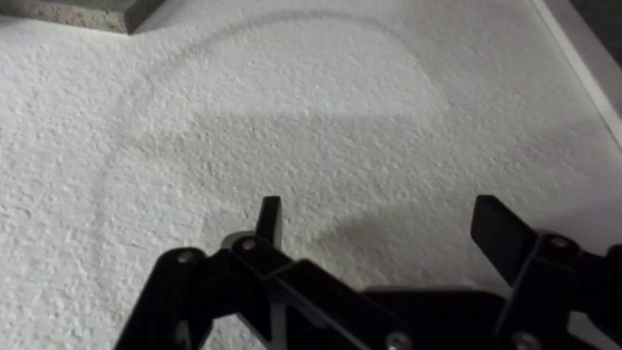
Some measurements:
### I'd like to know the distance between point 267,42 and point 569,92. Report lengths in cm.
I'd say 26.0 cm.

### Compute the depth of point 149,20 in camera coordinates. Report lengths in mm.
Estimated at 319 mm.

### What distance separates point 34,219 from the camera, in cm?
About 17.7 cm.

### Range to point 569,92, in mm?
300 mm.

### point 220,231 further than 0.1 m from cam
Yes.

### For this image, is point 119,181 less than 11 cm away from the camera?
No.

